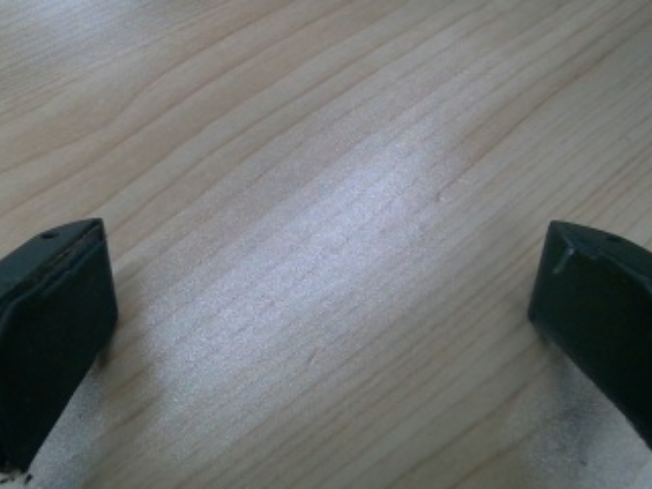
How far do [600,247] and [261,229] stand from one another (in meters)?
0.067

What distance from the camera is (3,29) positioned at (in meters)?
0.123

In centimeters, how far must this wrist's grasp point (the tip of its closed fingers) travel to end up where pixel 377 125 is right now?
3.7

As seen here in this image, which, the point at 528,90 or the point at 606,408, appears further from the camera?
the point at 528,90

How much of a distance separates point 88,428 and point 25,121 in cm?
8.1

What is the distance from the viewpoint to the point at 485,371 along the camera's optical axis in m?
0.097

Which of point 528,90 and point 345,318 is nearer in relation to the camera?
point 345,318

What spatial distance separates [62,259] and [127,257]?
0.031 meters

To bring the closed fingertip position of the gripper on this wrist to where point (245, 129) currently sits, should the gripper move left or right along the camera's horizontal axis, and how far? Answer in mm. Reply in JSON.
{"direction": "left", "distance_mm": 23}

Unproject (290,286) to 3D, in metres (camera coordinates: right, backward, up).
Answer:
(-0.008, -0.100, -0.009)

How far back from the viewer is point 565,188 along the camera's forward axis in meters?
0.117

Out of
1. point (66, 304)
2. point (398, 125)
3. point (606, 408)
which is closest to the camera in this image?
point (66, 304)

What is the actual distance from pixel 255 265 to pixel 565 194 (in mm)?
80

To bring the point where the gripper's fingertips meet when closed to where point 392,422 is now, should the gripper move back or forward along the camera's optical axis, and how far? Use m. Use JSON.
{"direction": "back", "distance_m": 0.021}

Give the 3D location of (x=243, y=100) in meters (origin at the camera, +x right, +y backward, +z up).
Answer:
(-0.023, -0.120, 0.039)

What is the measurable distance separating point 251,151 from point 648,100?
0.370ft

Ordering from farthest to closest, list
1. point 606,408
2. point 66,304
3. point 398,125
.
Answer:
point 398,125
point 606,408
point 66,304

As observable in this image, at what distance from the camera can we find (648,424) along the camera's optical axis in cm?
6.5

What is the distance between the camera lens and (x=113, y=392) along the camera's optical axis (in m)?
0.088

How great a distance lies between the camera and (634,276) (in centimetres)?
6.5

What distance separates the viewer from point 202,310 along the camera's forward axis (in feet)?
0.316

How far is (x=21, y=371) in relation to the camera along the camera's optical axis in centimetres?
5.8

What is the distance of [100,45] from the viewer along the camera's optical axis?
0.405ft

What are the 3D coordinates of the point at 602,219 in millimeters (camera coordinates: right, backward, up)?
(68, -114, 6)

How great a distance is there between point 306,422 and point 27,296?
0.057 metres

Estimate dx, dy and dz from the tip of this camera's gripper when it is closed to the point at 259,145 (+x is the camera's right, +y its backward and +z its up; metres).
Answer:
(-0.019, -0.002, 0.028)

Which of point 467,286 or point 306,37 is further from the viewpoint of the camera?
point 306,37
